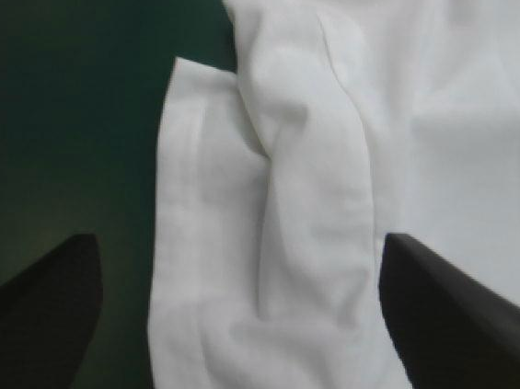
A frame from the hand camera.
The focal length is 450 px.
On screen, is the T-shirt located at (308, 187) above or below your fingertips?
In the picture, the T-shirt located at (308, 187) is above the fingertips.
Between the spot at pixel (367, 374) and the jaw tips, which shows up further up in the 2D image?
The jaw tips are further up in the 2D image.
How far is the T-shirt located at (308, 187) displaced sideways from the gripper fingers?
From here, 3.0 cm to the right.
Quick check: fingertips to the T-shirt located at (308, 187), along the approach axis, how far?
Estimated 8.0 cm.
